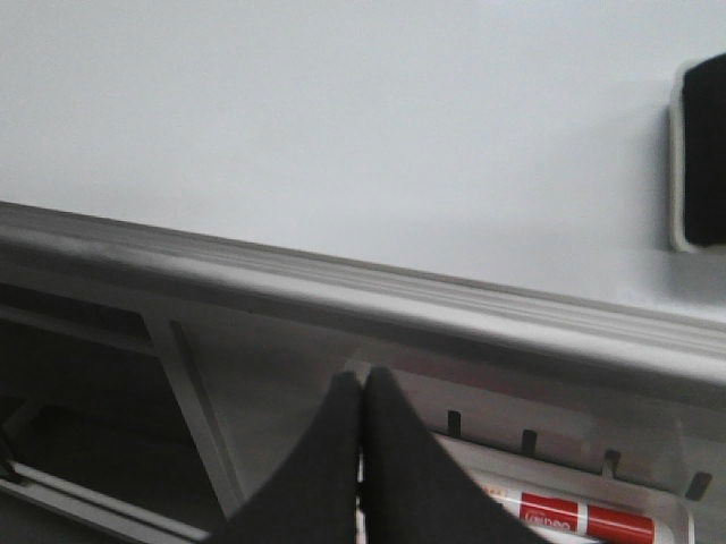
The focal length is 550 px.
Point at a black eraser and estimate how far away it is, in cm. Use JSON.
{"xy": [702, 153], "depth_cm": 16.7}
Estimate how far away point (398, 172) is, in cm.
21.8
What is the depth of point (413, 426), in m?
0.088
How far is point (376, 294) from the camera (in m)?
0.207
